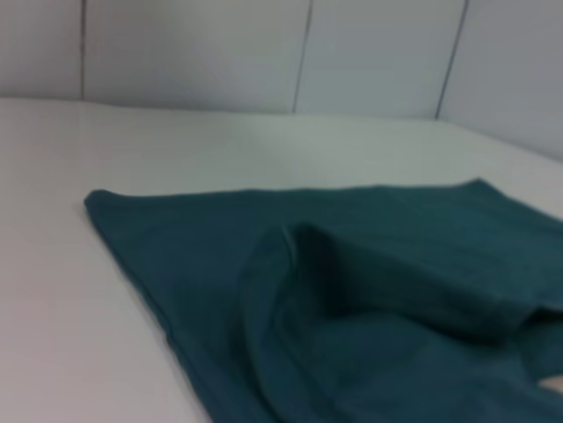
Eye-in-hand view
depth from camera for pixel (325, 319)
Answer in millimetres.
365 mm
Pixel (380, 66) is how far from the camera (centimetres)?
111.0 cm
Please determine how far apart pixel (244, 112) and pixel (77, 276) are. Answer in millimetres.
671 mm
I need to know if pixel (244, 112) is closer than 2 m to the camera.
yes
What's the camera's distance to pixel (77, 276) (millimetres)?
383 mm
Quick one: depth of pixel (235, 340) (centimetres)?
33.0 cm
